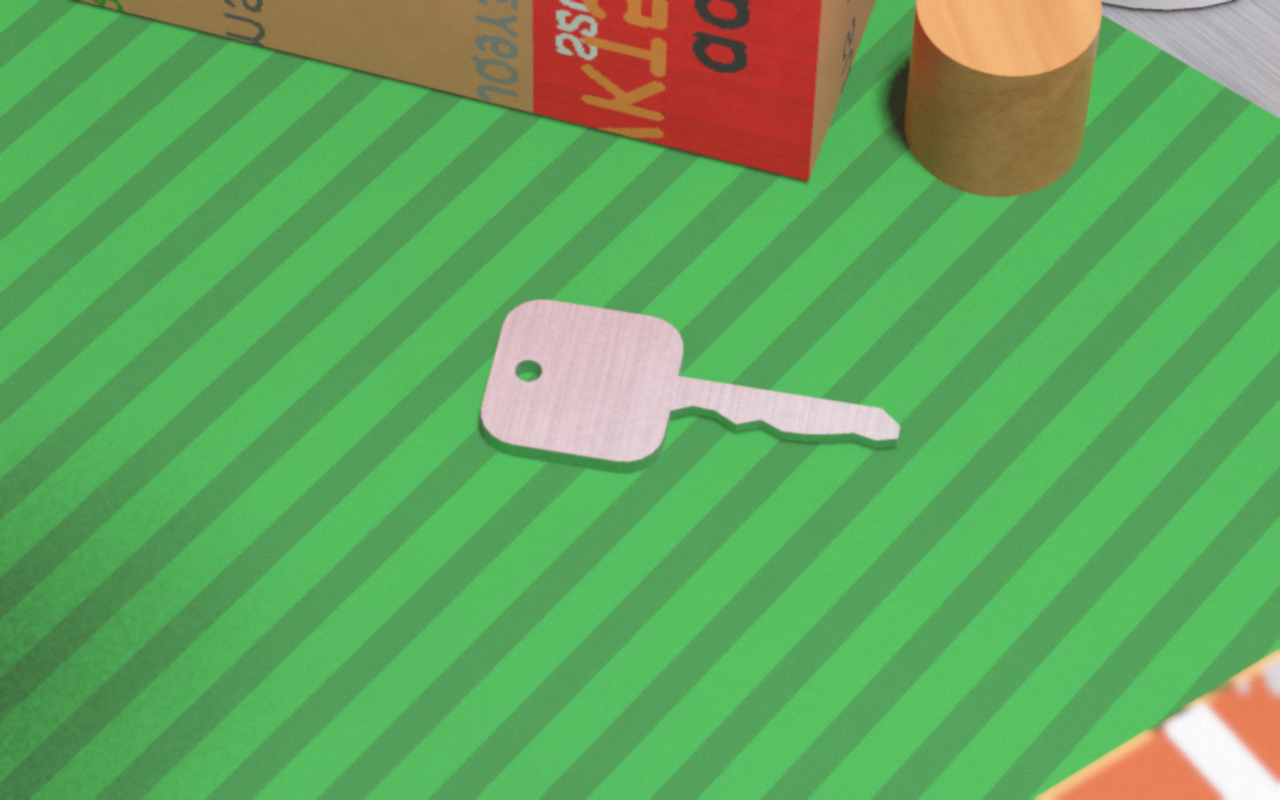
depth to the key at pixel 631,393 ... 656 millimeters
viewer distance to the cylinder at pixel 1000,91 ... 664 millimeters
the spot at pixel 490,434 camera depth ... 652 millimeters
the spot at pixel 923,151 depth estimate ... 684 millimeters
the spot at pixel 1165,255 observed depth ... 677 millimeters
